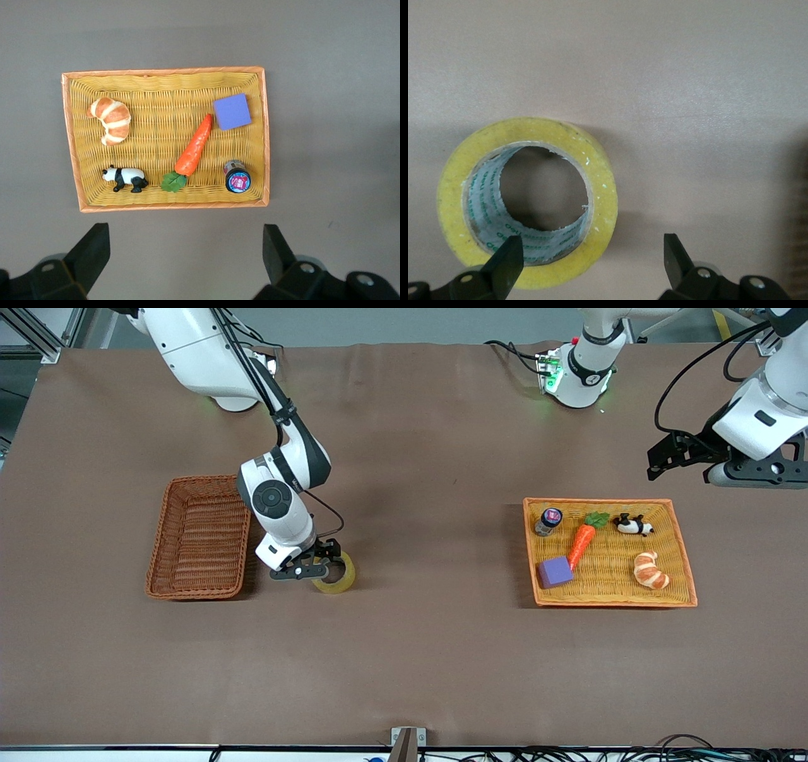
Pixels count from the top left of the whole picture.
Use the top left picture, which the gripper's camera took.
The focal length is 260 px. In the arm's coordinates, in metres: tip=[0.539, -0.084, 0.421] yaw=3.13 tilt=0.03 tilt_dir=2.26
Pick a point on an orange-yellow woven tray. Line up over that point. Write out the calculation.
Orange-yellow woven tray: pixel (163, 72)
Spot straight below the gripper: (194, 150)
Error right in the image ≈ -0.055 m
Error up in the image ≈ 0.155 m
Image right, in the arm's axes = (cos(yaw), sin(yaw)) = (cos(3.13), sin(3.13)) = (-1.000, 0.012)
Image up, in the arm's axes = (-sin(yaw), cos(yaw)) = (-0.012, -1.000)
Move = error right × image right + error up × image up = -0.055 × (-1.000, 0.012) + 0.155 × (-0.012, -1.000) = (0.053, -0.156) m
New position = tip + move = (0.539, -0.084) + (0.053, -0.156) = (0.592, -0.240) m
Distance to move = √(0.053² + (-0.156)²) = 0.165 m
Lined up already (within 0.02 m)? 0.165 ≥ 0.02, so no
